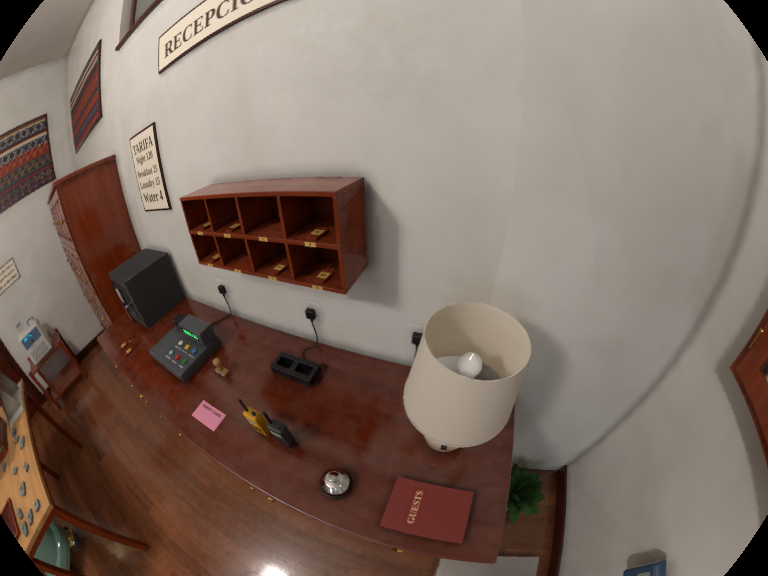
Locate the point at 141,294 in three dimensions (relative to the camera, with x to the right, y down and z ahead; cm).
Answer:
(-123.8, 3.3, 97.7)

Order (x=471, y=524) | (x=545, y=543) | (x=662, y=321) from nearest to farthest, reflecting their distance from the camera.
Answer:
(x=471, y=524) → (x=662, y=321) → (x=545, y=543)

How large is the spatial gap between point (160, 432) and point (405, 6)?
98.86 inches

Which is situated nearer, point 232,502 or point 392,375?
point 392,375

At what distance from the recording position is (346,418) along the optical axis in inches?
29.64

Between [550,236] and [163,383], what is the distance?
1.408 m

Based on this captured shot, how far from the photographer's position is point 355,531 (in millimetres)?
465

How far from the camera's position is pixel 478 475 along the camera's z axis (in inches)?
22.84

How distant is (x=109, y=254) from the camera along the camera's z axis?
102.6cm

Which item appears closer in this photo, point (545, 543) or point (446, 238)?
point (446, 238)

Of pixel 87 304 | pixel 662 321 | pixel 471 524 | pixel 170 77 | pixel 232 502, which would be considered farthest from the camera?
pixel 87 304

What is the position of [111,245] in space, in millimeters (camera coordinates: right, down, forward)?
(-1681, -262, 1030)

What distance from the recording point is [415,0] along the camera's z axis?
0.332 meters

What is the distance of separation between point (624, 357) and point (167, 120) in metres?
1.892

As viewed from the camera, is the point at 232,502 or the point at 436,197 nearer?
the point at 436,197

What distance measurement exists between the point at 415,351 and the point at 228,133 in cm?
93.7

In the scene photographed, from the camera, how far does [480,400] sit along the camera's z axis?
399 mm

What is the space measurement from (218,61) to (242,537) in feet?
6.778

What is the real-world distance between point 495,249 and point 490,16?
1.800ft

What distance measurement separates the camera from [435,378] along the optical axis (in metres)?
0.430

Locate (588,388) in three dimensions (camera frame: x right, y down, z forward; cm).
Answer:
(74.6, 36.7, 73.3)

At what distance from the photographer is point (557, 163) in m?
0.448

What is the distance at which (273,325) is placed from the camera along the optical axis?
1093mm
